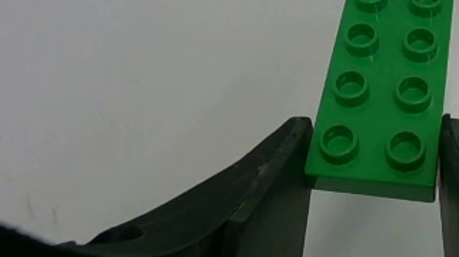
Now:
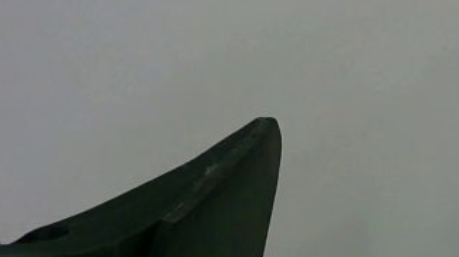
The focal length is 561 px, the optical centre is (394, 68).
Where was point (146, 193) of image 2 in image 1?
on the gripper
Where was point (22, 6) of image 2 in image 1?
out of view
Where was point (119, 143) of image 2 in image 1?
out of view
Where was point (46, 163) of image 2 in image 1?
out of view
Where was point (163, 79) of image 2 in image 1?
out of view
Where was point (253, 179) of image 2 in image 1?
on the gripper
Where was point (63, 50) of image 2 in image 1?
out of view
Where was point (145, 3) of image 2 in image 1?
out of view
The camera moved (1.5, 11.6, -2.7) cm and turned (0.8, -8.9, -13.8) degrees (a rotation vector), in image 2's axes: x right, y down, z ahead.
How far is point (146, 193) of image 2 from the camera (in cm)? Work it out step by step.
Match in image 1: it moves with the camera, so can't triangulate
Estimated depth ≈ 9.4 cm
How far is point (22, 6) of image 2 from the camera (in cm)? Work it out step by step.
Match in image 1: out of view, so can't triangulate
Estimated depth ≈ 35.9 cm
